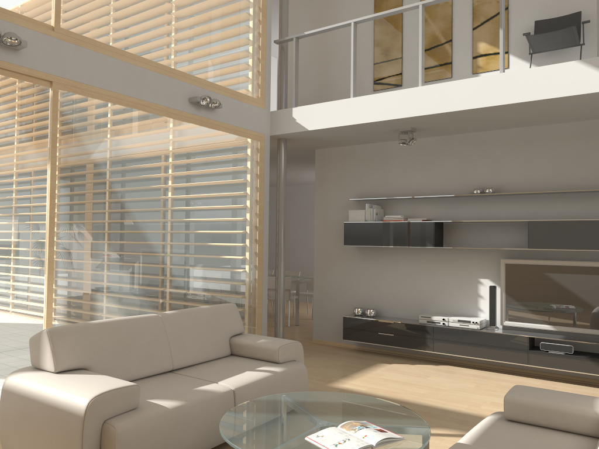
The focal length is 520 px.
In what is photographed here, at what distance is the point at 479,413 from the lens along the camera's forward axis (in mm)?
4302

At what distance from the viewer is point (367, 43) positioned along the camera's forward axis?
6892 mm

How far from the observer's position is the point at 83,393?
2.85 meters

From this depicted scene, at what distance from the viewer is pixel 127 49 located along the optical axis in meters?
4.68

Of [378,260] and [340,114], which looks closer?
[340,114]

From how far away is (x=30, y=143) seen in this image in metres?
3.98

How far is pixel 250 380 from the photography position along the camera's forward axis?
12.1ft

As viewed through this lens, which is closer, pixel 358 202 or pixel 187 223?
pixel 187 223

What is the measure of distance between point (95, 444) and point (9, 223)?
6.26 ft

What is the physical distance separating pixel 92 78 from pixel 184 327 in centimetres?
223

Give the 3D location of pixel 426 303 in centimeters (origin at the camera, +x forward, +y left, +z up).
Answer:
(631, -155, -96)

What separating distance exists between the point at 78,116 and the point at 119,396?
2438 mm

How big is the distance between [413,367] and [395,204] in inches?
78.9

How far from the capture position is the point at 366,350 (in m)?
6.72

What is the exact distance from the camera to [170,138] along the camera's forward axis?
200 inches

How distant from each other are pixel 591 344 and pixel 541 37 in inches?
124

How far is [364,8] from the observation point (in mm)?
6931

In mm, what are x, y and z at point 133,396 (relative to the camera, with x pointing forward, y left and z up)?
(2996, 961, -992)

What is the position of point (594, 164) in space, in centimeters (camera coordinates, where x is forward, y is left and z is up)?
(533, -303, 62)

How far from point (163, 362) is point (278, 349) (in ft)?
2.95

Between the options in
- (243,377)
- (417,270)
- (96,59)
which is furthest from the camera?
(417,270)

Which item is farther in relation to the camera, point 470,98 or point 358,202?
point 358,202

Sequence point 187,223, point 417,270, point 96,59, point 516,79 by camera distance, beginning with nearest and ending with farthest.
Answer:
point 96,59
point 516,79
point 187,223
point 417,270
